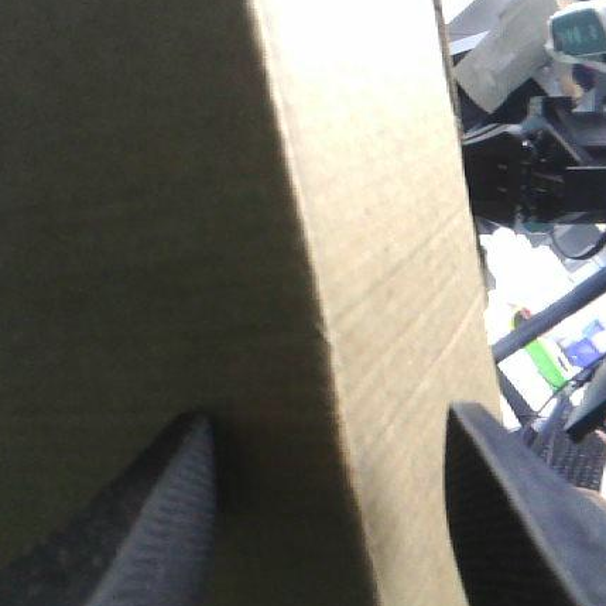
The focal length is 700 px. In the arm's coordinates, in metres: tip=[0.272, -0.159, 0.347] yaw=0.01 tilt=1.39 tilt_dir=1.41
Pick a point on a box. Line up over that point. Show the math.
Box: at (88, 182)
Spot straight below the gripper: (331, 458)
Error right in the picture ~ -0.057 m
Error up in the picture ~ 0.022 m
Picture right, in the arm's axes = (cos(yaw), sin(yaw)) = (cos(0.01), sin(0.01)) = (1.000, 0.010)
Picture up, in the arm's axes = (-sin(yaw), cos(yaw)) = (-0.010, 1.000)
Move = error right * picture right + error up * picture up = -0.057 * (1.000, 0.010) + 0.022 * (-0.010, 1.000) = (-0.057, 0.021) m
Goal = tip + move = (0.272, -0.159) + (-0.057, 0.021) = (0.215, -0.138) m
Distance to move = sqrt((-0.057)**2 + 0.021**2) = 0.061 m
Lined up to begin with (within 0.02 m)? 0.061 >= 0.02, so no
